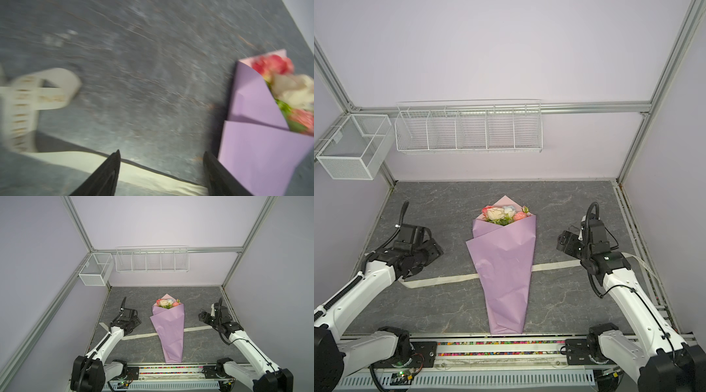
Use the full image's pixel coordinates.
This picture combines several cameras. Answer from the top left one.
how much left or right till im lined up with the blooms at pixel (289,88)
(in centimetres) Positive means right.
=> 24.2
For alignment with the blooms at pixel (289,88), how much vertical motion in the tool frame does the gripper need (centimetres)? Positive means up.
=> 0.9
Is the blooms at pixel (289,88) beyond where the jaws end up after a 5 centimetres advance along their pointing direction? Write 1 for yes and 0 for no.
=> 1
